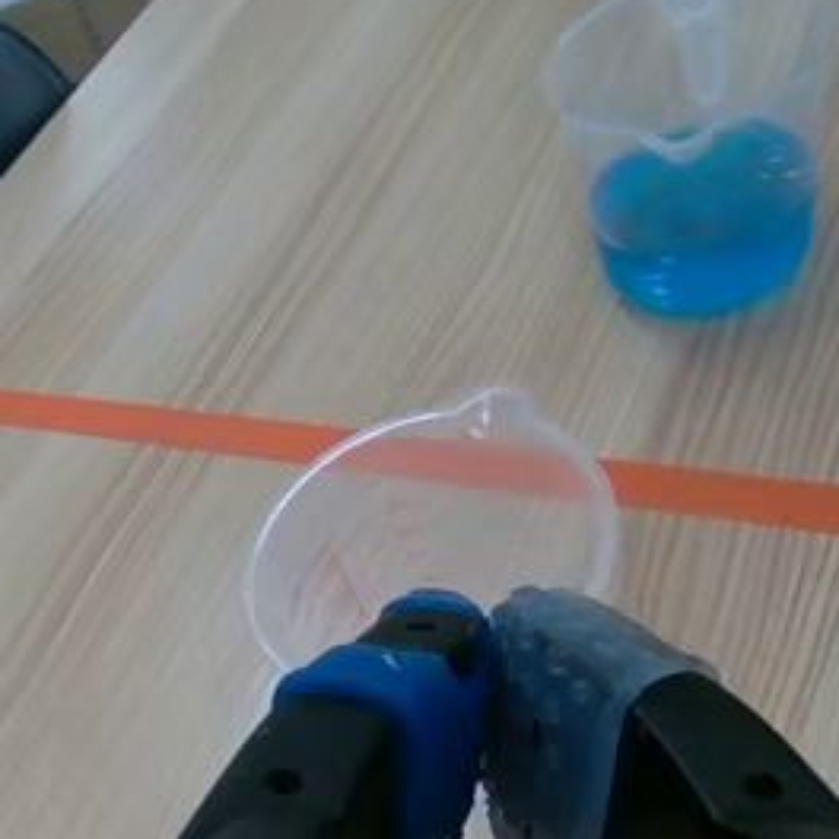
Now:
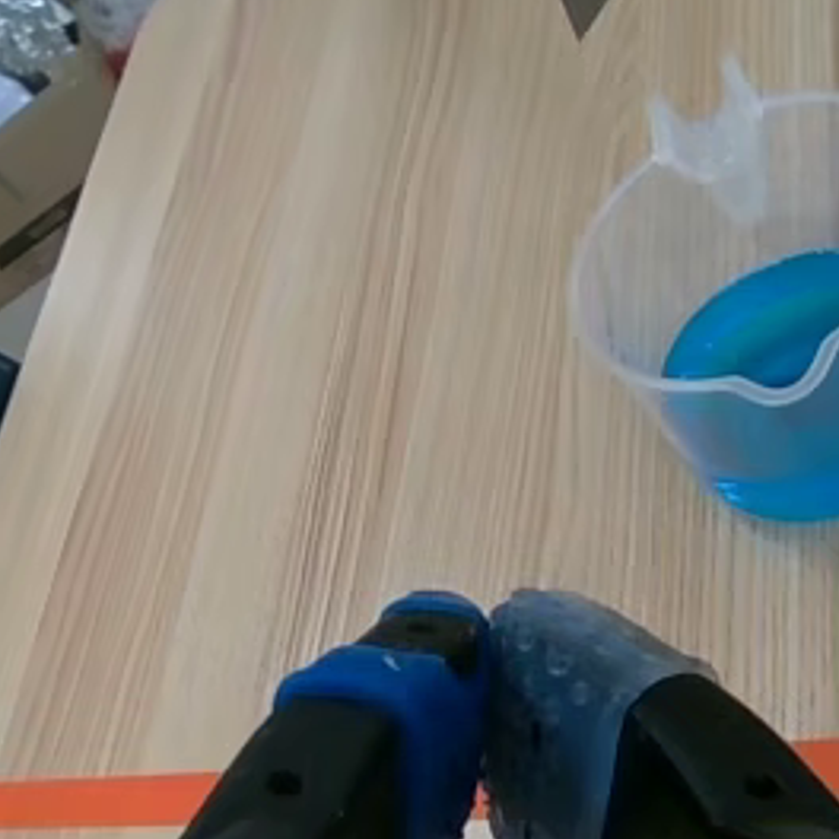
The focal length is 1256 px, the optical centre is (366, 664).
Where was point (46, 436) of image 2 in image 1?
[81, 143]
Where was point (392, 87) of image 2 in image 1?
out of view
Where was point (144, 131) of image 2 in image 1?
out of view
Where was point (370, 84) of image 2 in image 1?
out of view
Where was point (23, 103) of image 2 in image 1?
out of view
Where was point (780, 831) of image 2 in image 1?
on the gripper
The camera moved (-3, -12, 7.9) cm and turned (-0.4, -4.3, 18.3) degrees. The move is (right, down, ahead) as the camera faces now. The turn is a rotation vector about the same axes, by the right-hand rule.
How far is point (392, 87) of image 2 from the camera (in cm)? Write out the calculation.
Match in image 1: out of view, so can't triangulate
Depth ≈ 57.4 cm
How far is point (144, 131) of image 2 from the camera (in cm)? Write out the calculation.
Match in image 1: out of view, so can't triangulate
Depth ≈ 68.1 cm
